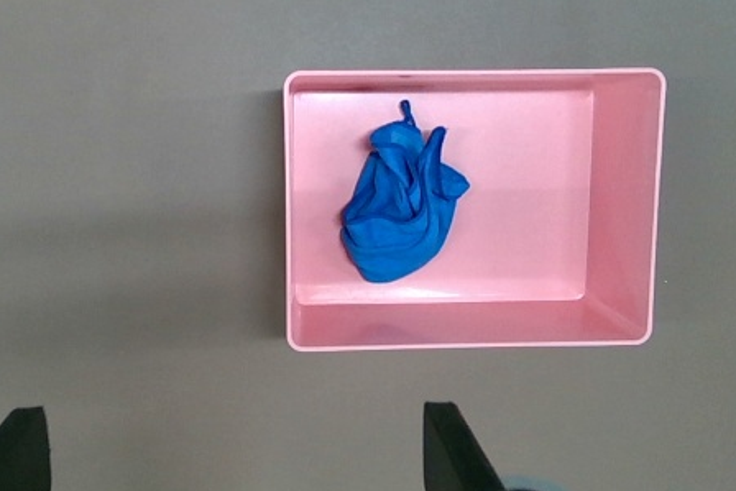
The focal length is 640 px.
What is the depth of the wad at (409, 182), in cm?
62.0
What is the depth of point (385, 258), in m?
0.615
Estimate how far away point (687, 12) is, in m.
0.611
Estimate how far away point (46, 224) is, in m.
0.633
